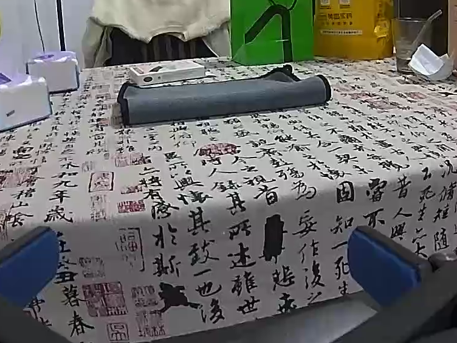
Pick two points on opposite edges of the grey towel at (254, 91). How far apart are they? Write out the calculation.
Physical size ≈ 29.4 cm
Opposite edges: (118, 106), (328, 83)
Apparent size = √((328 − 118)² + (106 − 83)²) = 211 px
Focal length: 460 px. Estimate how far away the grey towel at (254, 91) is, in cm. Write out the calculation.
Distance = focal length × physical size / apparent size = 460 × 29.4 / 211 = 64.1 cm
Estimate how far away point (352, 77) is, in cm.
79.7
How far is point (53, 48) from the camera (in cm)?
203.9
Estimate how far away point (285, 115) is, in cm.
59.3
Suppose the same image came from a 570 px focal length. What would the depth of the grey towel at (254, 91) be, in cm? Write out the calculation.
Distance = focal length × physical size / apparent size = 570 × 29.4 / 211 = 79.4 cm
